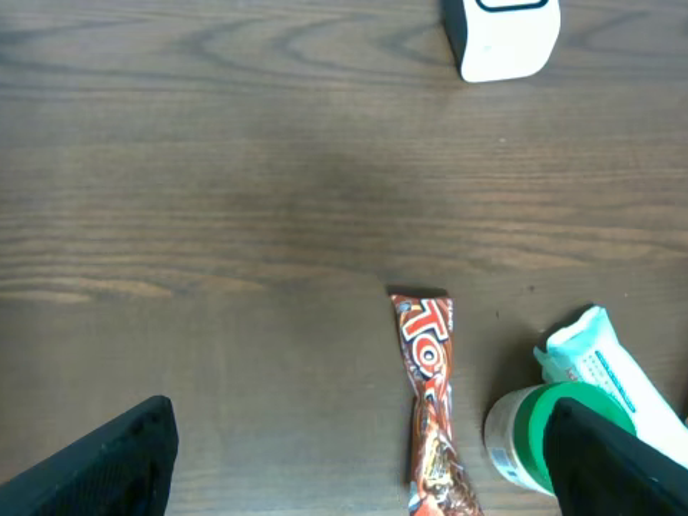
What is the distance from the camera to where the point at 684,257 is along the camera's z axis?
0.394 metres

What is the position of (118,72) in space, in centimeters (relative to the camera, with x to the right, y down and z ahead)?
(-21.1, -17.4, 44.0)

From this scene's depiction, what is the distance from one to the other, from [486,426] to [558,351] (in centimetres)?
7.8

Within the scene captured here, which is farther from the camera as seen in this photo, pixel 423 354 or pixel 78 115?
pixel 78 115

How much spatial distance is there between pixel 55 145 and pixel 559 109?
0.464 m

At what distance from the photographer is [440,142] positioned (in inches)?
16.75

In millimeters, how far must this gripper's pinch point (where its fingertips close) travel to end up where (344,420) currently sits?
256

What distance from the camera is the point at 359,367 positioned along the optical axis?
351 millimetres

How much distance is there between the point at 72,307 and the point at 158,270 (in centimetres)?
6.8

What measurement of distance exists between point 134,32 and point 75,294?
0.872 ft

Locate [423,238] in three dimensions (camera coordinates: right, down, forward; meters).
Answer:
(0.067, -0.016, 0.391)

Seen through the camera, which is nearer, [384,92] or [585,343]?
[585,343]

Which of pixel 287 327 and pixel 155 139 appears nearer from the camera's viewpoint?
pixel 287 327

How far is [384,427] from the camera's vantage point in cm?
33.7

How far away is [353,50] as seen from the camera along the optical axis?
459 mm

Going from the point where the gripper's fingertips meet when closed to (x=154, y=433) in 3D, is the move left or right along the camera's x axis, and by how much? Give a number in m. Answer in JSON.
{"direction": "left", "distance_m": 0.037}

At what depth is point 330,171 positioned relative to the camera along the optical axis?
410mm

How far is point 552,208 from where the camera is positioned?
40.6 centimetres

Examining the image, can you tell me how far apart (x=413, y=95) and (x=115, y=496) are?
1.404ft

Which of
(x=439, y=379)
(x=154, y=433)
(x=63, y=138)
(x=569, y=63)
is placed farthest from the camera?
(x=569, y=63)

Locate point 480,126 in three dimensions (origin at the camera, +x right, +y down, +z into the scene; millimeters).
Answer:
(129, -123, 433)

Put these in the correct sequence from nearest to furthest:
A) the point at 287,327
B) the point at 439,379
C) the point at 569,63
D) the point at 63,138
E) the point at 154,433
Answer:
the point at 154,433 < the point at 439,379 < the point at 287,327 < the point at 63,138 < the point at 569,63

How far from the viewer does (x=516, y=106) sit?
44.3cm

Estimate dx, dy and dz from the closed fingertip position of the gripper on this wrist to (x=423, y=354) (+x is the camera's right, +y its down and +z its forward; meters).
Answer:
(0.055, 0.035, 0.234)

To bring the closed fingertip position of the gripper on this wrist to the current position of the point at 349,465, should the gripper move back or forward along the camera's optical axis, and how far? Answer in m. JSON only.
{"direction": "forward", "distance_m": 0.232}

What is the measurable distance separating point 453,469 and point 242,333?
17.8 centimetres

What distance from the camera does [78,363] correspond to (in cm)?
34.5
